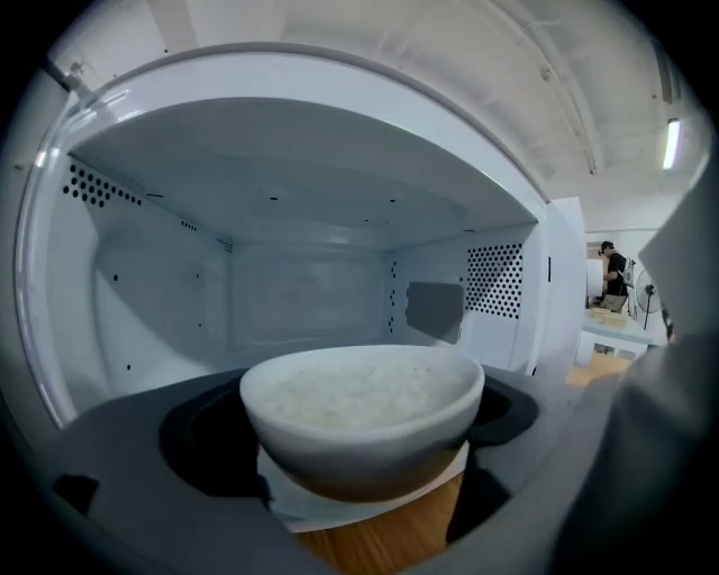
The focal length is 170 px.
How much larger is the depth of the white microwave at (293,281) than that of the spot at (208,358)? Report lengths in centimetres. Leave out the unit. 10.8
depth of the spot at (489,303) relative to the spot at (387,348), how much more
Report lengths in centimetres. Leave out the unit. 3.0
Seen from the camera, which is farther off, the spot at (369,170) or the spot at (493,248)? spot at (493,248)
At what distance from the camera does the spot at (352,290) appear? Report lengths in centimetres. Leave out the unit. 31.6
How far into the scene is the spot at (288,344), counting from the camera? Report lengths in centimetres. Leave out the unit. 27.7
